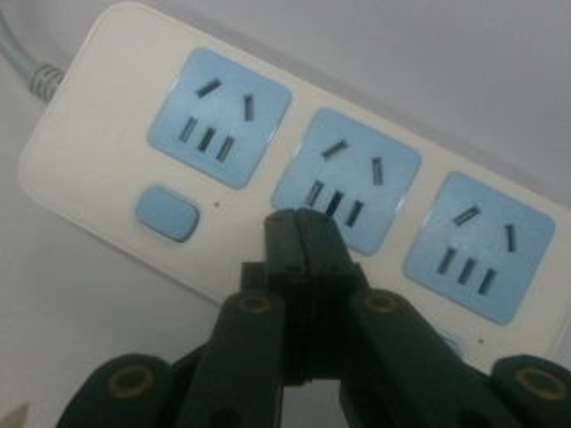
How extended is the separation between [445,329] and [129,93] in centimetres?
11.5

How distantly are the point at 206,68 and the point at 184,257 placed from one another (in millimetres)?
57

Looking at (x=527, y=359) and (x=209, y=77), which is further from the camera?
(x=209, y=77)

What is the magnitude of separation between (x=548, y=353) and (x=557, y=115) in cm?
8.7

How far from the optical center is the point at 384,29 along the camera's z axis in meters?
0.148

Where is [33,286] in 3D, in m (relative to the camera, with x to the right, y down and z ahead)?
(-0.094, 0.027, 0.138)

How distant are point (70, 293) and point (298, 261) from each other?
0.341 ft

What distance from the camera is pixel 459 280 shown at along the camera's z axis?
11.2cm

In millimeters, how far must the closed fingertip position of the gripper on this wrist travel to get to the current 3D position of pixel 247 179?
21

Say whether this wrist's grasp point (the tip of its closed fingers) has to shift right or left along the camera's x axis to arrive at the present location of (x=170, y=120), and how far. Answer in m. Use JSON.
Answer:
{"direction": "left", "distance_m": 0.036}

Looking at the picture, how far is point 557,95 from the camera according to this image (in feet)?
0.484

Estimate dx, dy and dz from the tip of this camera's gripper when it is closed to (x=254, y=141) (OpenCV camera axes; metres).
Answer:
(-0.011, -0.028, 0.001)

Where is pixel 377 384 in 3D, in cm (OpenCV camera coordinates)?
(1.4, 2.7, 6.1)

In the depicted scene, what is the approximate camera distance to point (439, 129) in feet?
0.478

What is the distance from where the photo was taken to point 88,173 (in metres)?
0.112

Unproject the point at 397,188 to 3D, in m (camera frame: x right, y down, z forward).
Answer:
(0.032, -0.007, 0.113)

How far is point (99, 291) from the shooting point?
139 millimetres

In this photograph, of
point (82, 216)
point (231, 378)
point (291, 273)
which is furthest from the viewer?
point (82, 216)

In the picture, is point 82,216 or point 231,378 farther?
point 82,216

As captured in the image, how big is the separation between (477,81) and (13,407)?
20.9 centimetres

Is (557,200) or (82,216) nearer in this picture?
(82,216)

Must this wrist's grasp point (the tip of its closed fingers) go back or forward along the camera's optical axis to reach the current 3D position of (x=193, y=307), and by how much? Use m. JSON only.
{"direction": "forward", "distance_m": 0.026}

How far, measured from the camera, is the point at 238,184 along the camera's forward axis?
0.113 m

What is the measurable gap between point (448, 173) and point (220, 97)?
0.230 feet

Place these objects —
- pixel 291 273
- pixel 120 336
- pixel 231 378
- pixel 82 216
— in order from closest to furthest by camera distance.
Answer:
pixel 231 378 < pixel 291 273 < pixel 82 216 < pixel 120 336

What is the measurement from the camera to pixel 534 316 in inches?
4.39

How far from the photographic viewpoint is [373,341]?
0.204 feet
